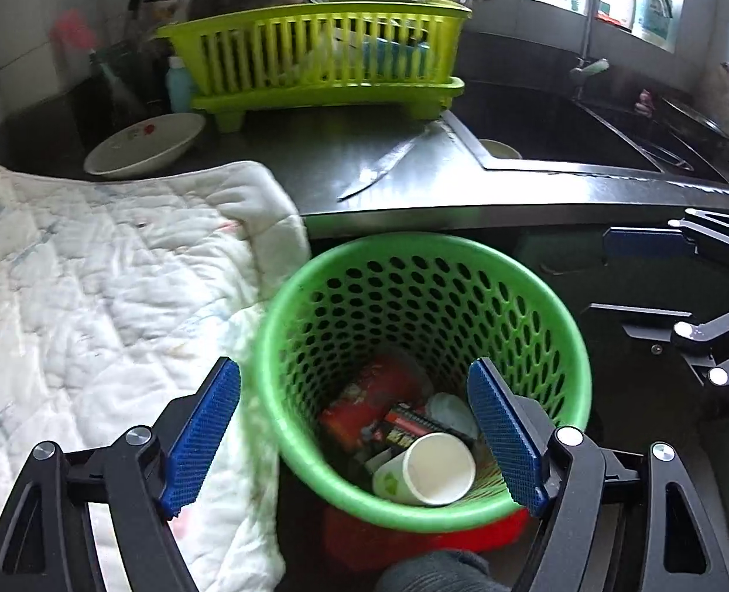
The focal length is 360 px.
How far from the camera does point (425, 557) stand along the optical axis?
269mm

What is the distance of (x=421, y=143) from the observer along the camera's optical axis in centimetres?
43.3

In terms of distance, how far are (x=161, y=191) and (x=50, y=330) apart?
194mm

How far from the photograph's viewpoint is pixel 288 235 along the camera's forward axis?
314mm

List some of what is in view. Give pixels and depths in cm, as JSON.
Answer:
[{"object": "white paper cup", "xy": [439, 469], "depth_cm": 29.2}, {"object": "white quilted cloth", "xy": [88, 287], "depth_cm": 24.3}, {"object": "green perforated trash basket", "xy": [556, 358], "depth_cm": 29.2}, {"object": "red package", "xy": [369, 393], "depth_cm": 37.6}, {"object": "white bowl", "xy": [143, 144], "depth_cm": 43.2}, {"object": "knife", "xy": [386, 164], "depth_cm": 39.0}]

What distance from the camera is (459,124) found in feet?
1.566

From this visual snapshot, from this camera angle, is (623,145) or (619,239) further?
(623,145)

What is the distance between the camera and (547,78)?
0.681 meters

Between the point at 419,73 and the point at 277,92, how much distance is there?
19.9cm

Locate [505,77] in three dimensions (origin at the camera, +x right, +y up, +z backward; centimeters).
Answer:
(33.5, 50.2, -68.2)

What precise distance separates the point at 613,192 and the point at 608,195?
19mm

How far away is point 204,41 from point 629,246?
1.631 ft

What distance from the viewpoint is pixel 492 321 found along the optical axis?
0.372 meters

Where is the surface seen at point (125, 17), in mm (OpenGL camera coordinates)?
(-510, 580, -461)

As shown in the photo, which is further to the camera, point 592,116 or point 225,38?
point 592,116

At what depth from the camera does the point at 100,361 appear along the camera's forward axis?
200 mm

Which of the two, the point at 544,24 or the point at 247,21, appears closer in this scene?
the point at 247,21

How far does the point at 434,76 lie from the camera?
0.435m
